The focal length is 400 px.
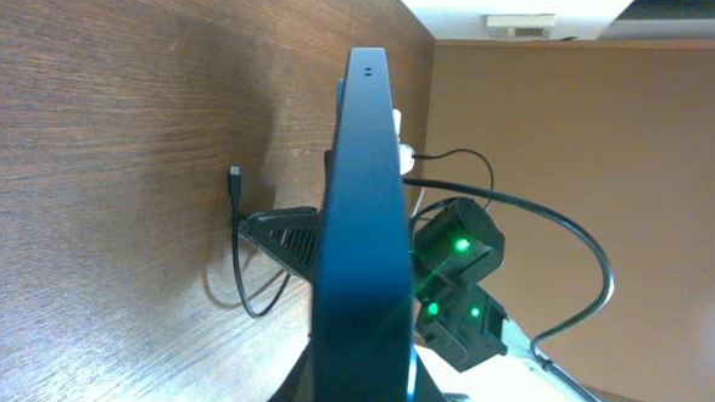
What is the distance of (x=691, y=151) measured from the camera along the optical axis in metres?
0.804

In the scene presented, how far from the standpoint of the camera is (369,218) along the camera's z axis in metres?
0.073

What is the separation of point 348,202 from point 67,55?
0.208 m

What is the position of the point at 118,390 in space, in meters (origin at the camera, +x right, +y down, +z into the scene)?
(-0.156, 0.124, 0.262)

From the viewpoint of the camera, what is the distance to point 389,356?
0.061 meters

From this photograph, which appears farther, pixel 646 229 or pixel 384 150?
pixel 646 229

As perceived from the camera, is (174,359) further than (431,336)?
No

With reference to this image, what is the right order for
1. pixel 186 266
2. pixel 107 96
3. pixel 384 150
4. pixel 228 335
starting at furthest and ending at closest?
pixel 228 335
pixel 186 266
pixel 107 96
pixel 384 150

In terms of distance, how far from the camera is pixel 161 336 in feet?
0.951

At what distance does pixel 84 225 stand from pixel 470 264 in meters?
0.287

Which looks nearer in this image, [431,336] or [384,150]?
[384,150]

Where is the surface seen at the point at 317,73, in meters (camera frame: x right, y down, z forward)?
(-0.045, -0.144, 0.447)

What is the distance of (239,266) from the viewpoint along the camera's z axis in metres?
0.362

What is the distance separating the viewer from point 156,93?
0.256 m

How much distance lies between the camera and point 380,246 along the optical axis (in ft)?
0.222

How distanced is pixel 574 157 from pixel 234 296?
0.833 metres

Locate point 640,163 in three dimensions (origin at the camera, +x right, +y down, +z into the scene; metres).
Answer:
(0.623, -0.082, 0.843)

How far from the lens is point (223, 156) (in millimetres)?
324

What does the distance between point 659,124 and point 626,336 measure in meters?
0.495

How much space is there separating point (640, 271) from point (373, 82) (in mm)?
1006

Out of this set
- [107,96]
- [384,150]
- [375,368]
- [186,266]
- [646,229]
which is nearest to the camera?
[375,368]

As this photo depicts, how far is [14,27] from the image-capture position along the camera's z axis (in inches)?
7.16

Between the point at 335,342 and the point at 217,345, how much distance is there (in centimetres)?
33.1
